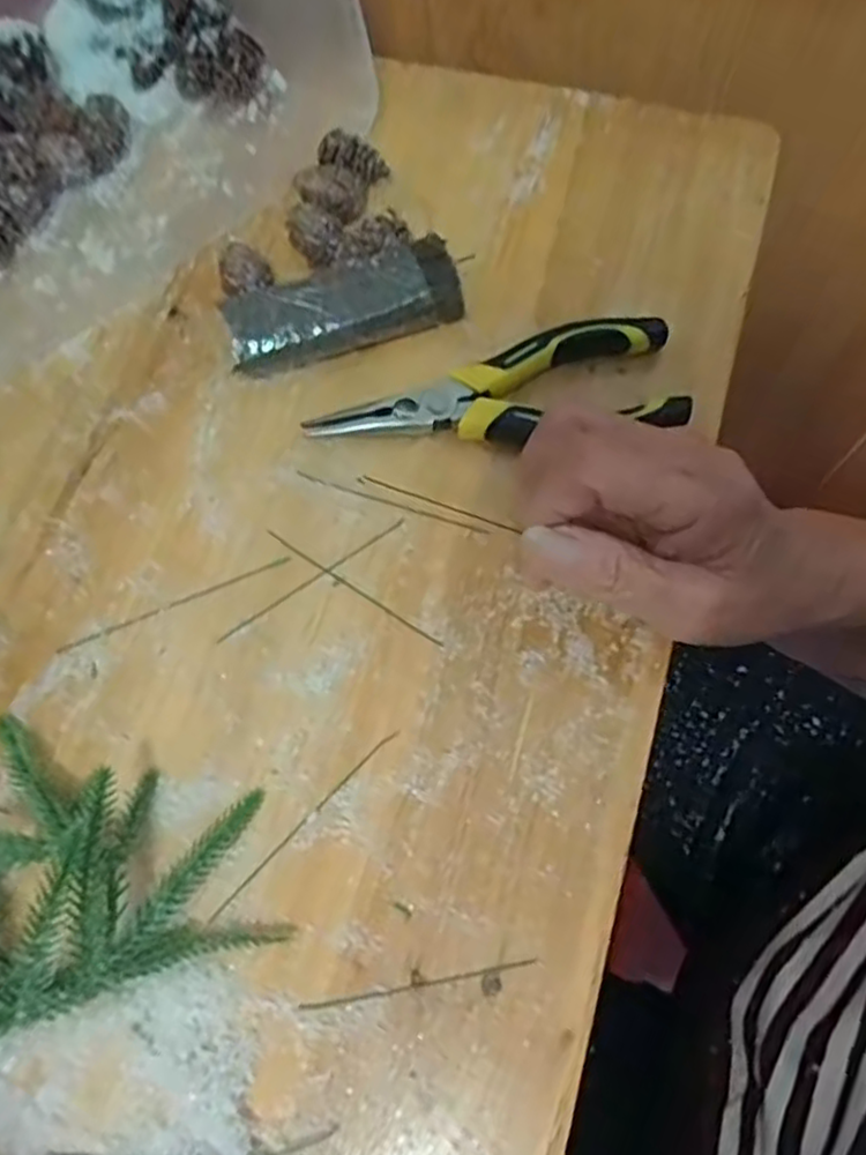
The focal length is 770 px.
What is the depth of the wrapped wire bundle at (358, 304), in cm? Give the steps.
Opposite edges: (230, 339), (458, 274)
Physical size parallel to the image plane: about 10.7 cm
Size in the image = sqrt((458 - 230)^2 + (339 - 274)^2) = 237 px
Depth = focal length * physical size / size in the image = 770 * 10.7 / 237 = 34.8 cm
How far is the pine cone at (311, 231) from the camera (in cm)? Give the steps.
Opposite edges: (313, 205), (313, 269)
Physical size parallel to the image plane: about 3.0 cm
Size in the image = 269 - 205 = 64 px
Depth = focal length * physical size / size in the image = 770 * 3.0 / 64 = 36.1 cm
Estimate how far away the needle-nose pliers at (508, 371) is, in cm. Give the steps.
Opposite edges: (302, 425), (691, 399)
Physical size parallel to the image plane: about 17.0 cm
Size in the image = sqrt((691 - 302)^2 + (425 - 399)^2) = 390 px
Depth = focal length * physical size / size in the image = 770 * 17.0 / 390 = 33.6 cm
